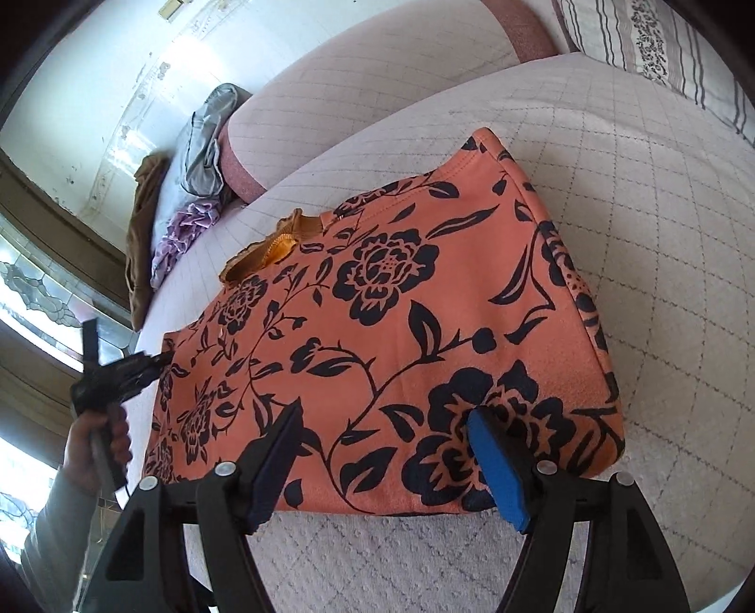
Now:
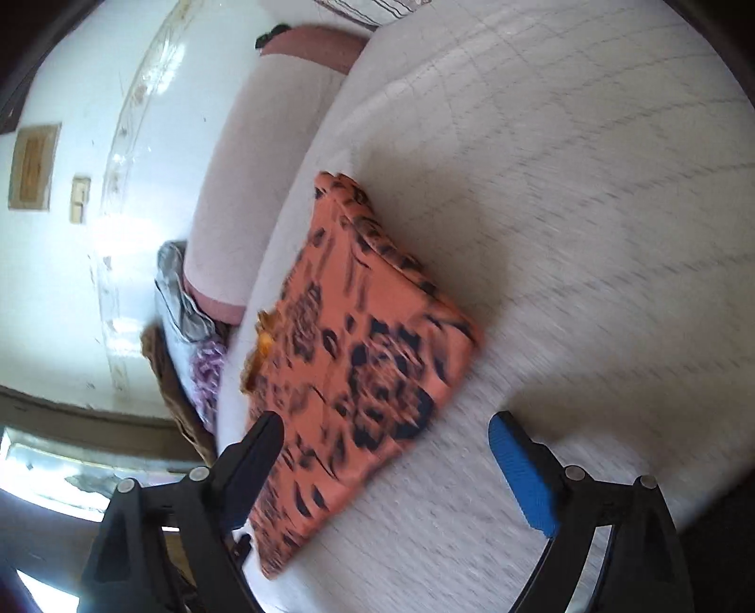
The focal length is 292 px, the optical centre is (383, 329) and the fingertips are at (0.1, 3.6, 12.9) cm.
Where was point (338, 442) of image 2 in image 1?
[372, 457]
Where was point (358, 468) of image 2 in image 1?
[387, 502]
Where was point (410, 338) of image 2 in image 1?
[560, 424]
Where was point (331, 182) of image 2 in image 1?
[500, 150]
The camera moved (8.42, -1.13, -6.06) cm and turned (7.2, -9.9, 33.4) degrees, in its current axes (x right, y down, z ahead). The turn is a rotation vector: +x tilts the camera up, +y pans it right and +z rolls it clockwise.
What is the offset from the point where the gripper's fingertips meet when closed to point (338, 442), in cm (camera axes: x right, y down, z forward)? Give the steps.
Match in image 1: (372, 457)
Lens distortion: small
Corrected for the turn = (372, 457) rotated by (-7.2, 9.9, -33.4) degrees = (512, 474)
Disparity in x = 512 - 338 = 174 px
Pixels from centre = 512 - 383 = 129 px
Depth = (focal length * move right - pixels from centre * move ahead) / disparity = (292 * 8.42 - 129 * (-6.06)) / 174 = (2458.64 - (-781.74)) / 174 = 3240.38 / 174 = 18.6 cm
Right of the camera ~ -3.1 cm
Down from the camera ~ 7.6 cm
Offset = (right, down, depth) - fingertips = (-3.1, 7.6, 18.6) - (0.1, 3.6, 12.9) = (-3.2, 4.0, 5.7) cm
Is that point where the fingertips would close? no
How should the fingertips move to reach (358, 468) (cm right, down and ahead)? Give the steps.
Match in image 1: (387, 502)
Lens distortion: large, but it mostly cancels out here
Corrected for the turn = (387, 502) rotated by (-7.2, 9.9, -33.4) degrees = (558, 513)
Disparity in x = 558 - 358 = 200 px
Pixels from centre = 558 - 383 = 175 px
Depth = (focal length * move right - pixels from centre * move ahead) / disparity = (292 * 8.42 - 175 * (-6.06)) / 200 = (2458.64 - (-1060.5)) / 200 = 3519.14 / 200 = 17.6 cm
Right of the camera ~ -1.6 cm
Down from the camera ~ 9.2 cm
Offset = (right, down, depth) - fingertips = (-1.6, 9.2, 17.6) - (0.1, 3.6, 12.9) = (-1.7, 5.6, 4.7) cm
Is that point where the fingertips would close? no
